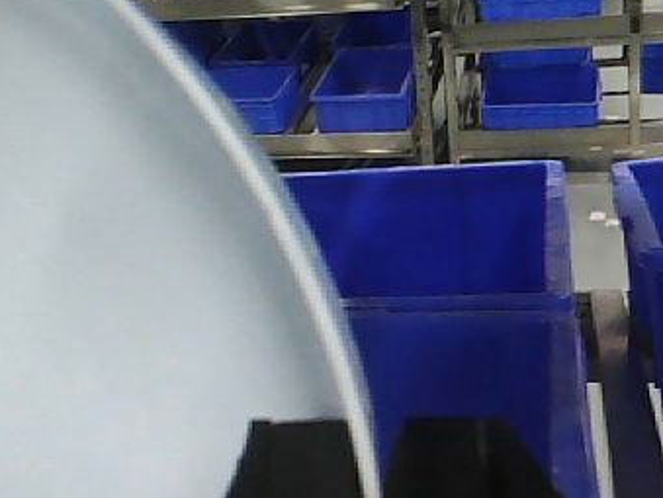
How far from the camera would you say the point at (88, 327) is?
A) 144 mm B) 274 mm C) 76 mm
A)
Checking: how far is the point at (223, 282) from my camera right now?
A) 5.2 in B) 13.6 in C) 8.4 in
A)
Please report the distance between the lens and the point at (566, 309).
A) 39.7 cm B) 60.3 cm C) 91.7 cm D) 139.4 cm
B)
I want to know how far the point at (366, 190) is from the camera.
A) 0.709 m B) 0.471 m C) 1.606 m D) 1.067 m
D)
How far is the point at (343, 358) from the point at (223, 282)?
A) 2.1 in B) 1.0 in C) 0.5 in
B)
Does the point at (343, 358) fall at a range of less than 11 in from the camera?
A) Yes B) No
A)
